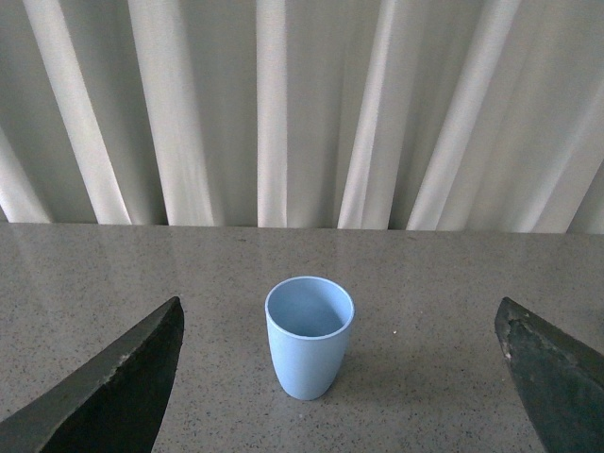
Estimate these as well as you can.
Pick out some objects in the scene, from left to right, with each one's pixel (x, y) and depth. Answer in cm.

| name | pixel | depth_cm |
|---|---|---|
| light blue cup | [310, 319] | 39.2 |
| white curtain | [410, 114] | 55.1 |

